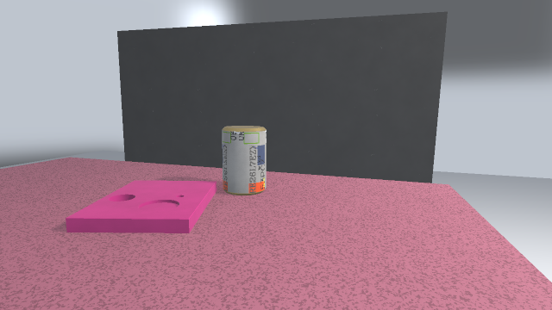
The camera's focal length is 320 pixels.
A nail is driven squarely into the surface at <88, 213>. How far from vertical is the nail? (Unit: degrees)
1
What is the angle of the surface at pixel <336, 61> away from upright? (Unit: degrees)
0
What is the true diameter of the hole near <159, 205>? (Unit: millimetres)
50
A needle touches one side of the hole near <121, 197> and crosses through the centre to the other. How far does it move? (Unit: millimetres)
34
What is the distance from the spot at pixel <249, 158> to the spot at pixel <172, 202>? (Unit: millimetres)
138
